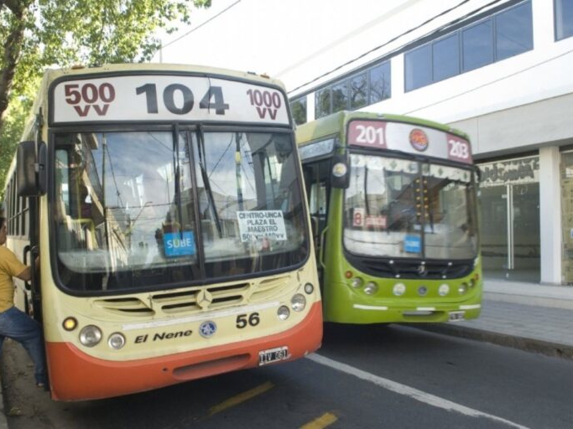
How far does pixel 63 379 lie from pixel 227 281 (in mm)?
1395

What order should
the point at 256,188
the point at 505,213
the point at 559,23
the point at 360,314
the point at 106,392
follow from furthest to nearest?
the point at 505,213, the point at 559,23, the point at 360,314, the point at 256,188, the point at 106,392

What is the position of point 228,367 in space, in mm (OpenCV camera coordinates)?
(-466, 1232, 4248)

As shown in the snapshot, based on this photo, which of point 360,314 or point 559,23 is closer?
point 360,314

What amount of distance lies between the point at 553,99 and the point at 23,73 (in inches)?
510

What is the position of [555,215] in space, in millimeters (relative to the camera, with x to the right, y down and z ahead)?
(5755, 27, 11384)

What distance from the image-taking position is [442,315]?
670 cm

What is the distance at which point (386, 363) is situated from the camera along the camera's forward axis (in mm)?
6228

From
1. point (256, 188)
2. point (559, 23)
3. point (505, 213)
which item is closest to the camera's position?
point (256, 188)

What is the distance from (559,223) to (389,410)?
8579mm

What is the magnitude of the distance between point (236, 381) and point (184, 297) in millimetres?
1689

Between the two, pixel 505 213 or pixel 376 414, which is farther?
pixel 505 213

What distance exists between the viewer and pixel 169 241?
13.8 feet

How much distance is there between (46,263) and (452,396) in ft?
12.3

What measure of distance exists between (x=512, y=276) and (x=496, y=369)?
7290 mm

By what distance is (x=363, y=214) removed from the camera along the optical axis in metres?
6.54

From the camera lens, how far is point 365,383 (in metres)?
5.36

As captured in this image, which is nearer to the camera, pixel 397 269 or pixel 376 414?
pixel 376 414

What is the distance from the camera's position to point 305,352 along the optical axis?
15.1ft

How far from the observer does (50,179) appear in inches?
159

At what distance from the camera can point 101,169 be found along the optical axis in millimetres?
4129

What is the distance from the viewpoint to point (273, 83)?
5.00m

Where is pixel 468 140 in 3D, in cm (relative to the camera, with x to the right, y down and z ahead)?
(254, -104, 741)
